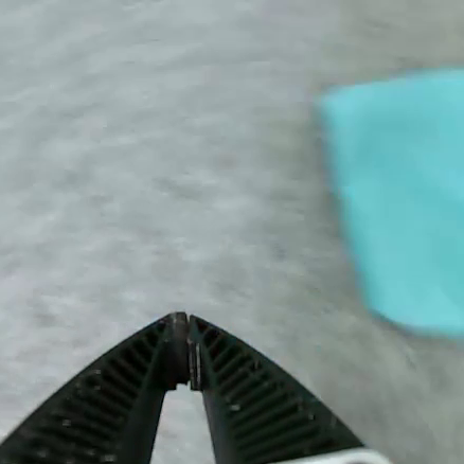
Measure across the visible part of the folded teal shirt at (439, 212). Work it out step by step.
Physical size ≈ 15.3 cm
Opposite edges: (439, 71), (439, 335)
Apparent size = 335 − 71 = 264 px
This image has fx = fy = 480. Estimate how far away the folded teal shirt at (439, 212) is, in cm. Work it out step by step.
Distance = focal length × physical size / apparent size = 480 × 15.3 / 264 = 27.8 cm
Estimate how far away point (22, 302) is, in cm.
26.4
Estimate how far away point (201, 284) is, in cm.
26.9
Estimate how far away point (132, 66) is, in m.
0.27
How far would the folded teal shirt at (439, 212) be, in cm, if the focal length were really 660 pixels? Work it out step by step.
Distance = focal length × physical size / apparent size = 660 × 15.3 / 264 = 38.2 cm
